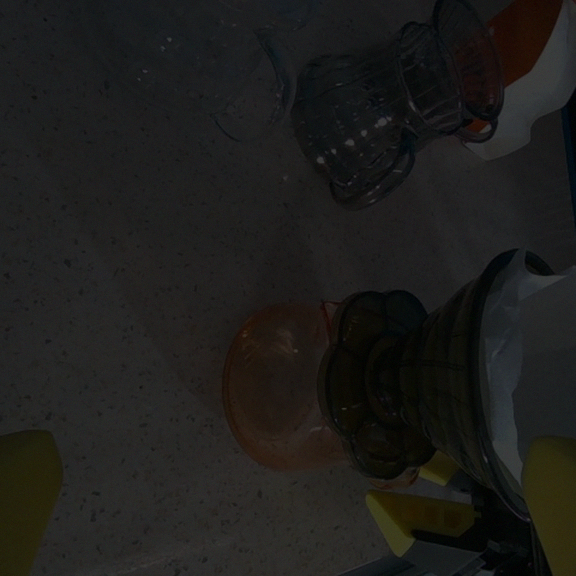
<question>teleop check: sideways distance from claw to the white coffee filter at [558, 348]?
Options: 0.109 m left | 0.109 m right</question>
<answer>0.109 m right</answer>
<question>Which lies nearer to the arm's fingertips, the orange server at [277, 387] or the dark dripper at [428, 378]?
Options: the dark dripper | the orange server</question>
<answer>the dark dripper</answer>
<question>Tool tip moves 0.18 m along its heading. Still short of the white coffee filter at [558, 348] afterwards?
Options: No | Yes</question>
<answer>No</answer>
